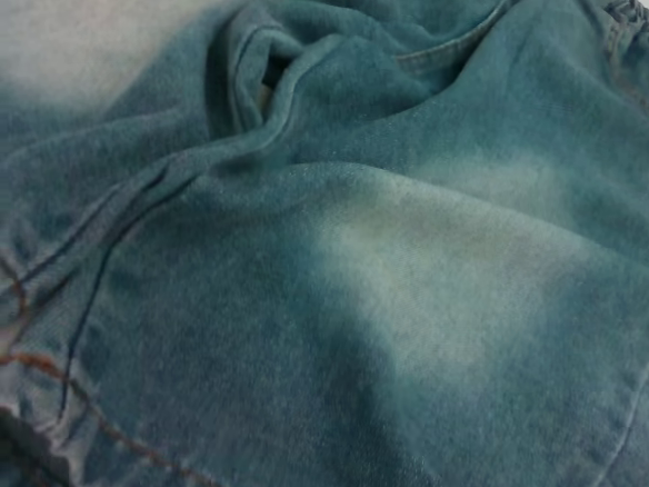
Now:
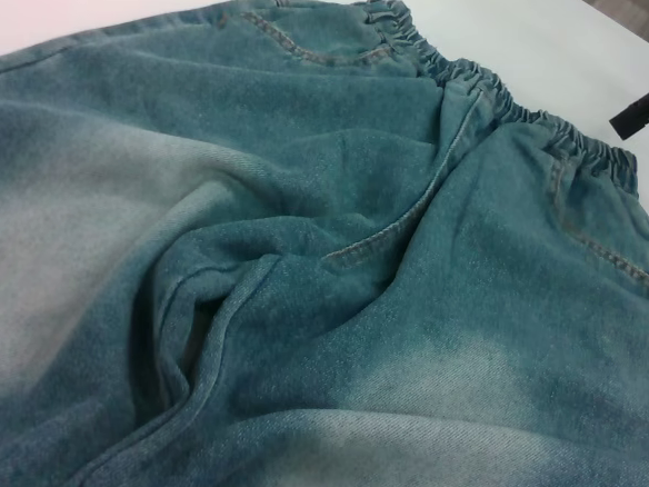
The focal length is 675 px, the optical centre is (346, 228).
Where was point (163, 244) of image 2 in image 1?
[237, 6]
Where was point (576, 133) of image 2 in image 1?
[636, 3]
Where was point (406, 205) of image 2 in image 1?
[468, 24]
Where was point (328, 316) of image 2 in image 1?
[388, 103]
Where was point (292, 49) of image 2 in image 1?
out of view
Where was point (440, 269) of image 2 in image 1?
[497, 87]
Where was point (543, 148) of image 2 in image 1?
[605, 8]
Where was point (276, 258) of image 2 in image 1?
[343, 38]
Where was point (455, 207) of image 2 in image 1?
[516, 36]
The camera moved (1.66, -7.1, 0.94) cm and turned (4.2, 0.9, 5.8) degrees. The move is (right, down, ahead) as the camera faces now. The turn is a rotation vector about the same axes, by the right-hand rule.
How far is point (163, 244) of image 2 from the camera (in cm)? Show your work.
In image 1: (237, 6)
Lens distortion: small
Corrected for the turn = (237, 6) rotated by (-4.2, -0.9, -5.8) degrees = (209, 71)
Disparity in y = 71 - 244 = -173 px
Pixels from centre = 71 - 228 = -157 px
Depth = (focal length × move down - pixels from centre × move ahead) / disparity = (675 × (-7.1) - (-157) × 0.94) / (-173) = (-4792.5 - (-147.58)) / (-173) = -4644.92 / (-173) = 26.8 cm
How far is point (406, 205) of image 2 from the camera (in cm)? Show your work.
In image 1: (468, 24)
Lens distortion: small
Corrected for the turn = (468, 24) rotated by (-4.2, -0.9, -5.8) degrees = (437, 67)
Disparity in y = 67 - 205 = -138 px
Pixels from centre = 67 - 228 = -161 px
Depth = (focal length × move down - pixels from centre × move ahead) / disparity = (675 × (-7.1) - (-161) × 0.94) / (-138) = (-4792.5 - (-151.34)) / (-138) = -4641.16 / (-138) = 33.6 cm
